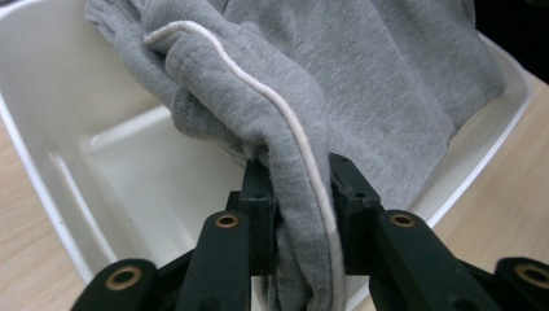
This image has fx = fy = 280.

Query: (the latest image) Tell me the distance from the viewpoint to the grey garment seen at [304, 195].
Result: ~2.8 inches
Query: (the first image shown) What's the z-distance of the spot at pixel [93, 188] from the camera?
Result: ~7.5 inches
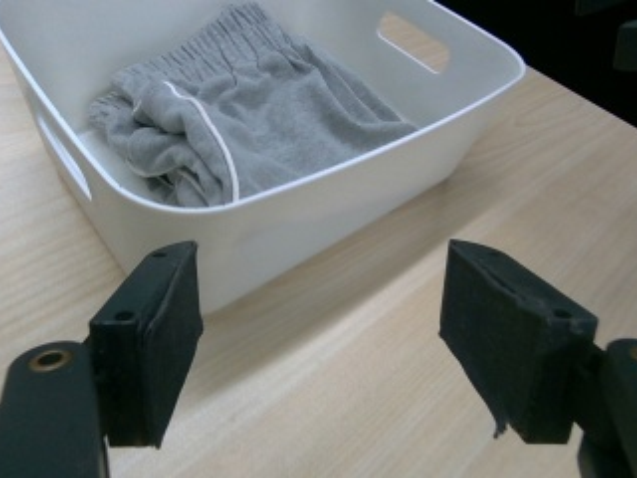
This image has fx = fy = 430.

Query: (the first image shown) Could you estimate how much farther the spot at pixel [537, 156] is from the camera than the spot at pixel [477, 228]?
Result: ~2.5 inches
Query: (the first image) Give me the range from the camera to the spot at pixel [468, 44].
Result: ~7.8 inches
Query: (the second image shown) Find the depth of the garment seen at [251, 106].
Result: ~11.8 inches
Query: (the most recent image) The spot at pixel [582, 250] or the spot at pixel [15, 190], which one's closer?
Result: the spot at pixel [15, 190]
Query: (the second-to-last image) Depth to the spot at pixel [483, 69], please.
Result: ~7.7 inches
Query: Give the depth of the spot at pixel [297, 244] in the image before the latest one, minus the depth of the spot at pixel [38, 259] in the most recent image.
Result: -6.1 inches
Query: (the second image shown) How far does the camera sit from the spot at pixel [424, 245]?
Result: ~11.9 inches
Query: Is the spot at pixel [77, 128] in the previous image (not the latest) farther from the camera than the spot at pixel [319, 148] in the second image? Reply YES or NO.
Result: NO
